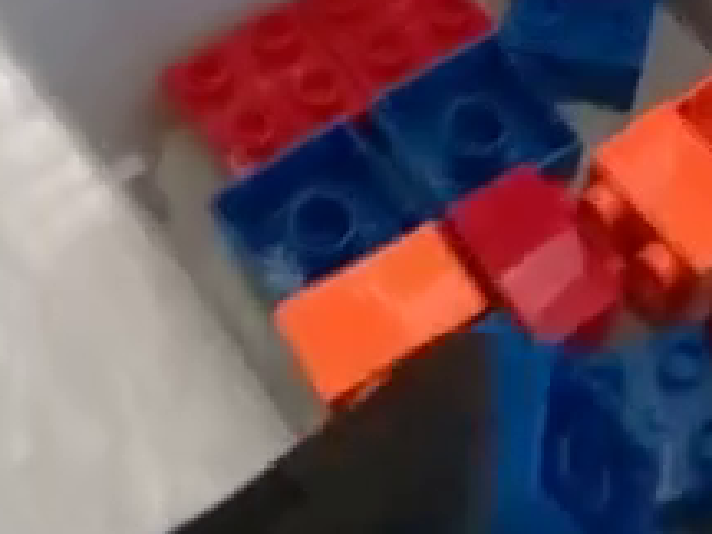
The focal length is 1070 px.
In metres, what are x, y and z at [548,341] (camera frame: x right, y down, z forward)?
(0.034, 0.013, 0.185)

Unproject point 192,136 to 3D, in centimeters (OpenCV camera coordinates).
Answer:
(-3.3, -2.8, 23.8)

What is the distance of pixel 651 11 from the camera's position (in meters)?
0.221

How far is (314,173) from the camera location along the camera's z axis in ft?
0.703

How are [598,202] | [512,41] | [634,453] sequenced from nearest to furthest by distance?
[634,453] < [598,202] < [512,41]

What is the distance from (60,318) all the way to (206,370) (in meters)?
0.033

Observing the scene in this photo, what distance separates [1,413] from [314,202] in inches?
2.98

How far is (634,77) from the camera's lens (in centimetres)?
21.9

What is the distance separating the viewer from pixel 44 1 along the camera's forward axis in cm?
19.1

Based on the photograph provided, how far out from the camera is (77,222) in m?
0.246

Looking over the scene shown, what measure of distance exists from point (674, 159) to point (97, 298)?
0.402ft

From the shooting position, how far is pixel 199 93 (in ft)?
0.734

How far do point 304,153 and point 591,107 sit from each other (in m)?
0.063

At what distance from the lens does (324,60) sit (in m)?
0.225

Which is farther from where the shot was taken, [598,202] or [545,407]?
[598,202]

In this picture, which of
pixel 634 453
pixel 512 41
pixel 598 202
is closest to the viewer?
pixel 634 453

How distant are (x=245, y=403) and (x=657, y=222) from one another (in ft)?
0.297

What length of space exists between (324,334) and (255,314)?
4.3 centimetres

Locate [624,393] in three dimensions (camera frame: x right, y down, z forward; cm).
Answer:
(4.6, 2.2, 18.1)

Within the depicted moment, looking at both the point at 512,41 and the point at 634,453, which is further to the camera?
the point at 512,41

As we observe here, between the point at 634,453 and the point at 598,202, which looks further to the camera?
the point at 598,202

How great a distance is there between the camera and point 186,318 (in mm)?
234

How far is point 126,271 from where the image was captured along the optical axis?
0.786 feet
